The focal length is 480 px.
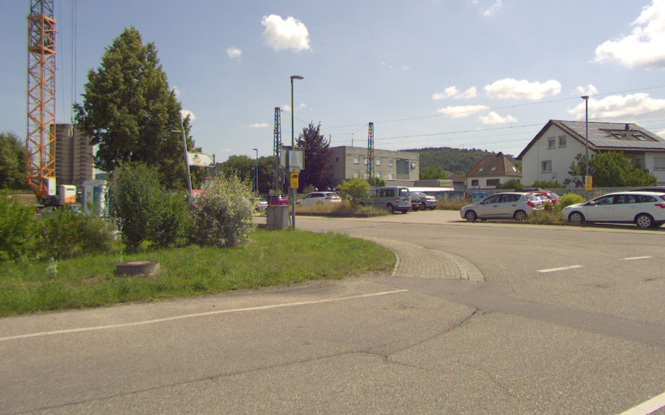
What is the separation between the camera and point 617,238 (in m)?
16.8

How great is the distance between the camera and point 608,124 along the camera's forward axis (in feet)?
195

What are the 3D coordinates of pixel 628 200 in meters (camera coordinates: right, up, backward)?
(12.57, 0.28, -21.03)

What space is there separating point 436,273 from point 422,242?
6.77m

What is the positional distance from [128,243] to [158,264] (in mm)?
4477

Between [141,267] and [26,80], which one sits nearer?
[141,267]

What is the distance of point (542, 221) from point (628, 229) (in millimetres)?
3976

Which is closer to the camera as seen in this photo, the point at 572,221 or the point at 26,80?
the point at 572,221

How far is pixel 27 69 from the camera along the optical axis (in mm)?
34482

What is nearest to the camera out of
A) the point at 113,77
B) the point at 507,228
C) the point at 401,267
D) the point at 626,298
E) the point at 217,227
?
the point at 626,298

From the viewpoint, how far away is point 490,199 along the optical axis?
25.7 metres

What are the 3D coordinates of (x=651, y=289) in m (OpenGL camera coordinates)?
(5.21, -1.29, -8.18)

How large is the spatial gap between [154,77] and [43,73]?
12.4 metres

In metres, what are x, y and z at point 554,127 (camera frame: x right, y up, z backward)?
(26.73, 9.29, -59.14)

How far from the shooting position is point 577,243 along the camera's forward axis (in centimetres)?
1523

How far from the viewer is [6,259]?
34.7ft

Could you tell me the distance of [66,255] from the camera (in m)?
11.6

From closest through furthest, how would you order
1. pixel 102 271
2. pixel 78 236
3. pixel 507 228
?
pixel 102 271
pixel 78 236
pixel 507 228

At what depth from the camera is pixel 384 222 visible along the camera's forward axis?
2450 centimetres

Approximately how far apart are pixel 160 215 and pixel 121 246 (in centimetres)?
133

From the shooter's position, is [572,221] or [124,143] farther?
[124,143]

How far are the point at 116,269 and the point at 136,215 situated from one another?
4.42 m

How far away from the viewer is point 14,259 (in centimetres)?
1107
